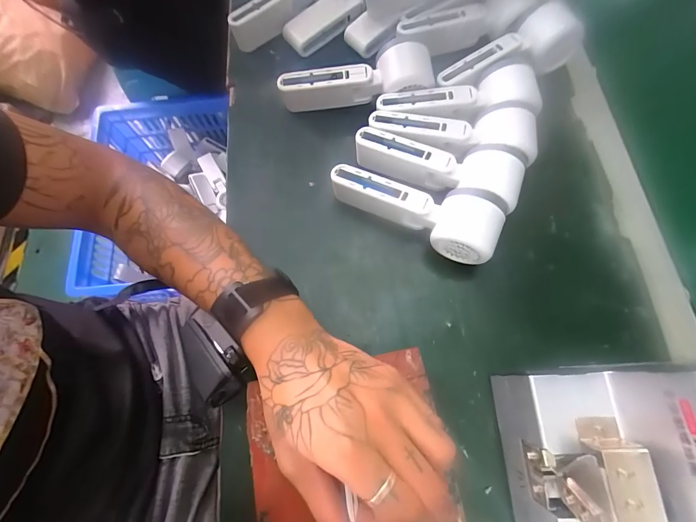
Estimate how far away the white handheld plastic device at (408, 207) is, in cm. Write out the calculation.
Edges: (331, 184), (498, 240)
Real span ≈ 17.0 cm
Apparent span = √((498 - 331)² + (240 - 184)²) = 176 px
Focal length ≈ 340 px
Distance = focal length × real span / apparent span = 340 × 17.0 / 176 = 32.8 cm
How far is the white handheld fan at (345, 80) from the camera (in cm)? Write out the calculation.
Edges: (281, 99), (431, 62)
Real span ≈ 16.9 cm
Apparent span = √((431 - 281)² + (99 - 62)²) = 154 px
Distance = focal length × real span / apparent span = 340 × 16.9 / 154 = 37.3 cm
